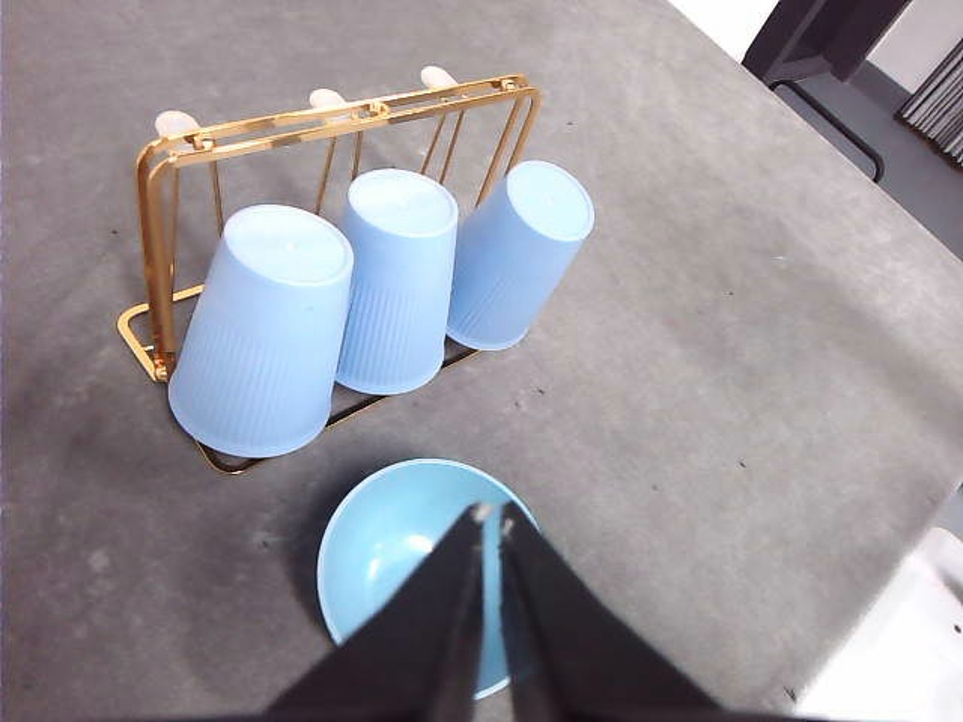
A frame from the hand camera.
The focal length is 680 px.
camera range to the cup at x=252, y=382 ... 32 centimetres
hand lateral shift for the cup at x=252, y=382 ... Left by 11 centimetres
